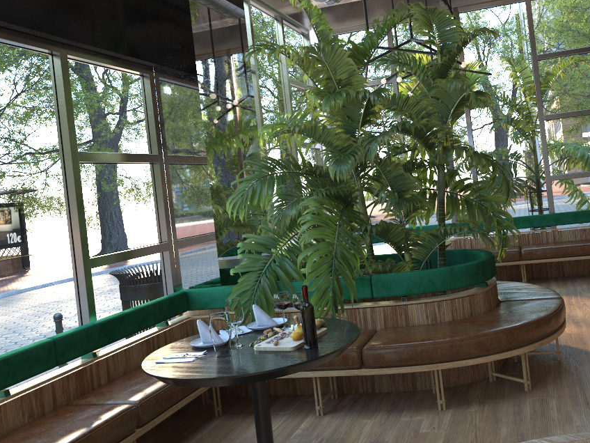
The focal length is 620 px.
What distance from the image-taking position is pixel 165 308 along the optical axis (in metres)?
4.71

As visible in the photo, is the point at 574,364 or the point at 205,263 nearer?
the point at 574,364

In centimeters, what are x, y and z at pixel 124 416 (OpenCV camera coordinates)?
(-88, 101, 344)

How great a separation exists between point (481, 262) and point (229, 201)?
1.98m

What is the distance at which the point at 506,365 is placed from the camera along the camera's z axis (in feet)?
15.3

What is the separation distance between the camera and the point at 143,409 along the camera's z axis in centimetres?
358

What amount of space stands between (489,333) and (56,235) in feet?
9.15

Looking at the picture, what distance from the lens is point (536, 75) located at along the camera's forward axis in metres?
7.84

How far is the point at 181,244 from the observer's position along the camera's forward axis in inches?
201

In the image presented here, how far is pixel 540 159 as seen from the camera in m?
7.96

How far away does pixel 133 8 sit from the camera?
15.5 ft

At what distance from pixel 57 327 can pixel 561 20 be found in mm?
6998

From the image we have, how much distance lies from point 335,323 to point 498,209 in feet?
7.00

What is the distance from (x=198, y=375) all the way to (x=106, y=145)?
2311mm

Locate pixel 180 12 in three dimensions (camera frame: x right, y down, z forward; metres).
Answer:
(-0.90, -1.66, 4.95)

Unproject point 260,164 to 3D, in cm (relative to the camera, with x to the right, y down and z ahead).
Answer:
(-28, -46, 505)

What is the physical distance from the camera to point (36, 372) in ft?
11.7

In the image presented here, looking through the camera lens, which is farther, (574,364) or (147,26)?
(147,26)

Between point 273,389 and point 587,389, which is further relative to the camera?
point 273,389

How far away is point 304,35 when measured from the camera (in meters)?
8.68

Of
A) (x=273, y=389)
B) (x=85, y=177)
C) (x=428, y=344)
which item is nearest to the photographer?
(x=428, y=344)

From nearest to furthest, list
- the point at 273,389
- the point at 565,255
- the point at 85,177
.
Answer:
the point at 85,177, the point at 273,389, the point at 565,255

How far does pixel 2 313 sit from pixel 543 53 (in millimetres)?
6990
